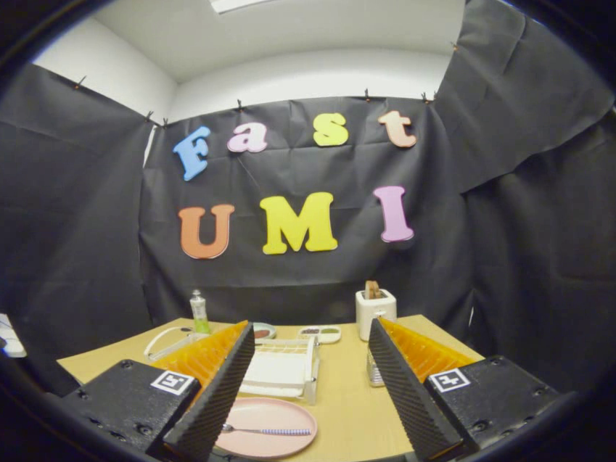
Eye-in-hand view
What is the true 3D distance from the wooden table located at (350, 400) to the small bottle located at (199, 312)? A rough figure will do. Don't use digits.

sixty-five centimetres

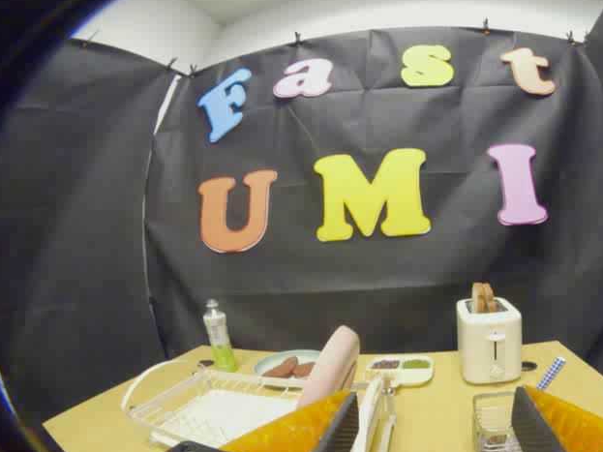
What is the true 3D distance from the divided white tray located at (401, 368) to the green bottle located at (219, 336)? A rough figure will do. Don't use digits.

forty-six centimetres

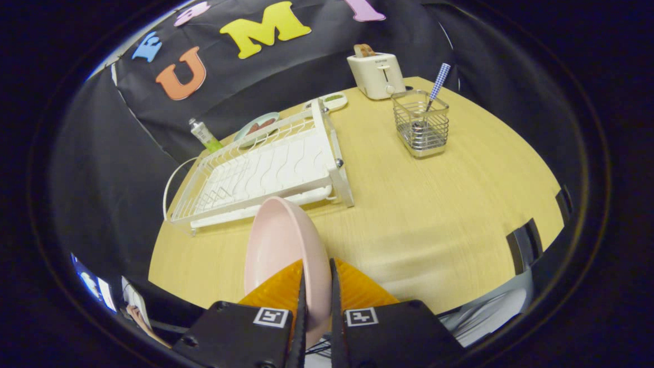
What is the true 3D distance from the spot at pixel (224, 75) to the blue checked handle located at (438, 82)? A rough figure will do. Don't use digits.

eighty-four centimetres

